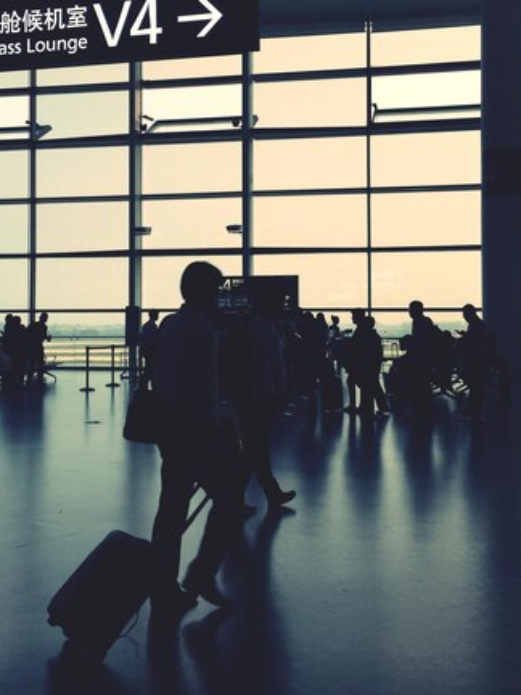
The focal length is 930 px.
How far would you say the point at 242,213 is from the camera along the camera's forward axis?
66.6 ft

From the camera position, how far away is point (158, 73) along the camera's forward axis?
20.6 meters

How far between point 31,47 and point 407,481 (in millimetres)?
4433

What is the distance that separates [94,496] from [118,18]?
3.49 m

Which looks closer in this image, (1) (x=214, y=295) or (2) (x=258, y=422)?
(1) (x=214, y=295)

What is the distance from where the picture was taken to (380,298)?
19516 millimetres

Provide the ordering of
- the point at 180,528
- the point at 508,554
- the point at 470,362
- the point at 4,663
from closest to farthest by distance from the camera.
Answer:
the point at 4,663 < the point at 180,528 < the point at 508,554 < the point at 470,362

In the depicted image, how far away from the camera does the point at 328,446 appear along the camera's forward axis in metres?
9.93

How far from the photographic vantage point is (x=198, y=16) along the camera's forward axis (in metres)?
5.22

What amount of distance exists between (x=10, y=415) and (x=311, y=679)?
33.3ft

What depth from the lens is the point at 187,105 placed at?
812 inches

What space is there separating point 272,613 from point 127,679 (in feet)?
3.09

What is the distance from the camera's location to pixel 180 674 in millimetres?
3529

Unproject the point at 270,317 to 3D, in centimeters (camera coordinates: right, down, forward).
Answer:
(7, -21, 651)

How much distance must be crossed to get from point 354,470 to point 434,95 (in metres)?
13.4

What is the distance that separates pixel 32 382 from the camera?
19.0 meters

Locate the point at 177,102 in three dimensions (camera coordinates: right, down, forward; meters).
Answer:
(-1.87, -5.52, 20.64)

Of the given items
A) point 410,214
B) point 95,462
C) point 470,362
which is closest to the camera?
point 95,462

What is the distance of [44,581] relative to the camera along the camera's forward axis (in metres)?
4.76

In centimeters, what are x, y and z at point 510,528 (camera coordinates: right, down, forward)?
(157, 113, 593)

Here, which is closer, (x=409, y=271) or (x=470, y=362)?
(x=470, y=362)

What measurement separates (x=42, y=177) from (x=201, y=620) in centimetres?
1785
